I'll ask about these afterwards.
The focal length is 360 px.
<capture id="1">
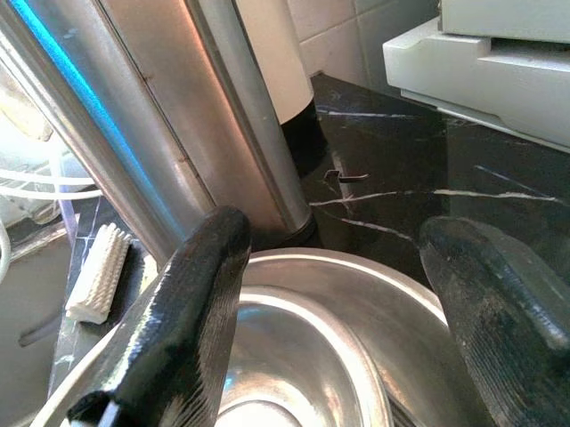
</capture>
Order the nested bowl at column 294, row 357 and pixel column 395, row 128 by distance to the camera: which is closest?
the nested bowl at column 294, row 357

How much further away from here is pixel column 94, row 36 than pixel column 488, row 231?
66 millimetres

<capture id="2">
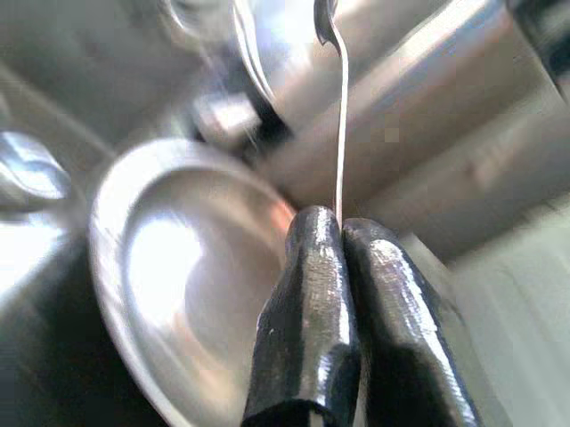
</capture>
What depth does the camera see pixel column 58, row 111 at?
492 millimetres

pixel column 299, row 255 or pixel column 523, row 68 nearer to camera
pixel column 299, row 255

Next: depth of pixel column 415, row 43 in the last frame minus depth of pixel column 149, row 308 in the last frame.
153 millimetres

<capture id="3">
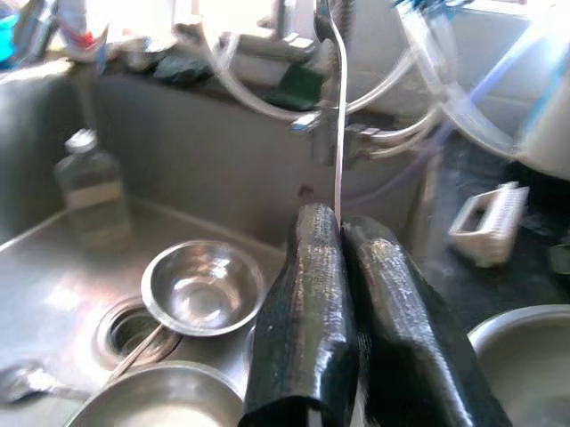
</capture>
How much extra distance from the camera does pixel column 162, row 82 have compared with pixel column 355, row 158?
181 millimetres

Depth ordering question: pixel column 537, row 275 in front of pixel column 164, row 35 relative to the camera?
yes

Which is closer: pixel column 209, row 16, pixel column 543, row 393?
pixel column 543, row 393

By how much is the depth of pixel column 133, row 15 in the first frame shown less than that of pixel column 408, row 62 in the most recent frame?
228 millimetres

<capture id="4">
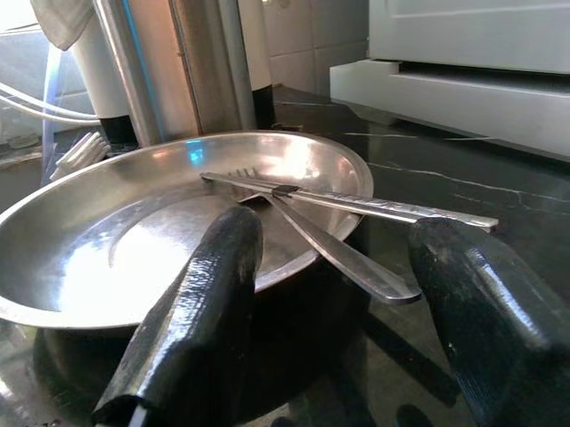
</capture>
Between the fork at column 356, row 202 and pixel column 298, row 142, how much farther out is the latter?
94 millimetres

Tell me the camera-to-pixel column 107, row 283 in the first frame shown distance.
244 millimetres

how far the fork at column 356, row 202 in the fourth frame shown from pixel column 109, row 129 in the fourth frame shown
360 millimetres

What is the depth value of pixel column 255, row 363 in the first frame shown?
167 millimetres

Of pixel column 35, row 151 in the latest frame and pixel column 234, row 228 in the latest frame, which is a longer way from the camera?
pixel column 35, row 151 in the latest frame

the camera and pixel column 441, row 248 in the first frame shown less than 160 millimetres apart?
yes

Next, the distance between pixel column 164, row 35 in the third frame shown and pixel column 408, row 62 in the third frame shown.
340 millimetres

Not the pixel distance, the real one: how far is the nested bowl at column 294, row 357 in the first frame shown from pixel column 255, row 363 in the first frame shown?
21 millimetres

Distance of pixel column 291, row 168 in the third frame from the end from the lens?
331 millimetres

